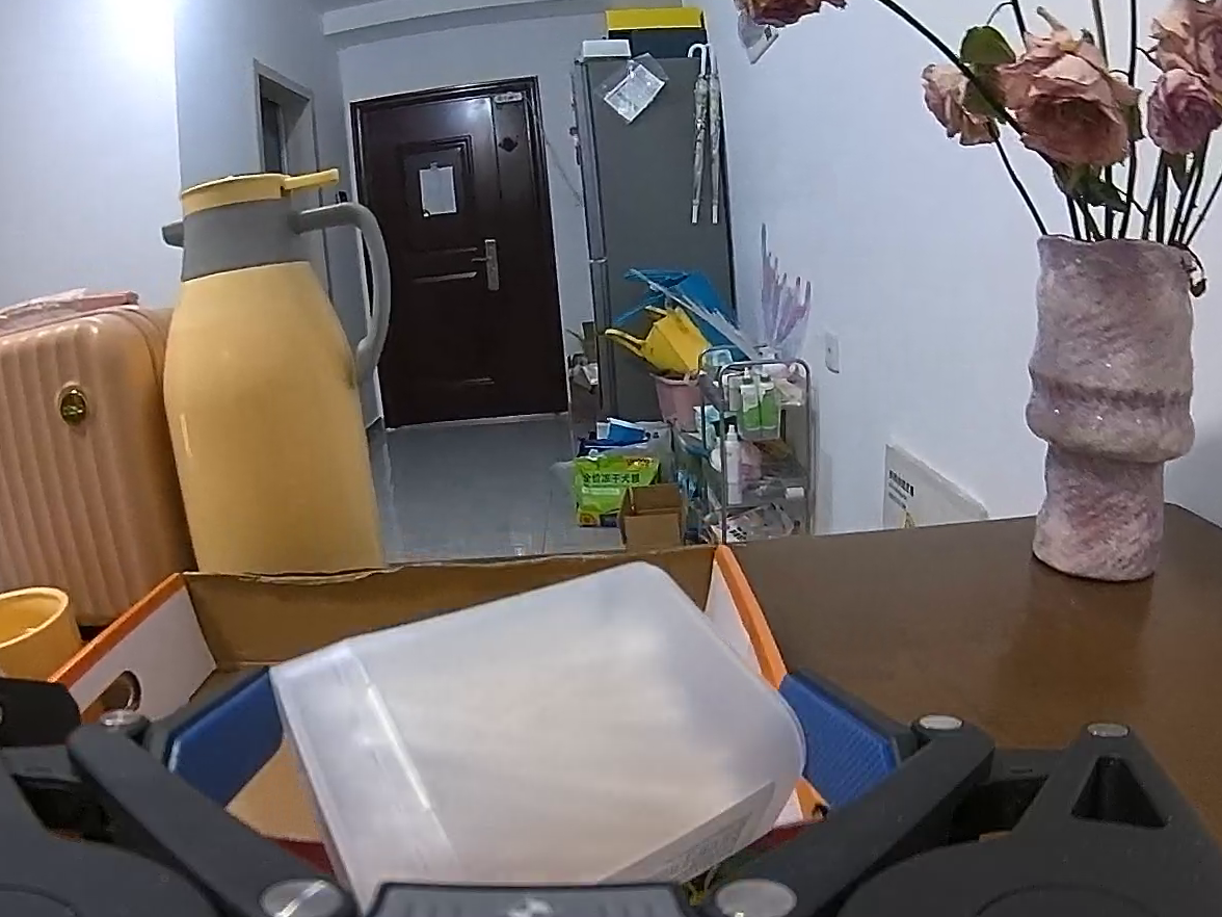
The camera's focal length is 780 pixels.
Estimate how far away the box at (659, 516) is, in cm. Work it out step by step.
Real span ≈ 18.2 cm
Edges: (620, 516), (684, 516)
Span in the image = 684 − 620 = 64 px
Depth = focal length × real span ÷ span in the image = 780 × 18.2 ÷ 64 = 221.8 cm
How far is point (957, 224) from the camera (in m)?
1.044
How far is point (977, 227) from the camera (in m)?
0.981
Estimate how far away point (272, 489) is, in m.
0.487
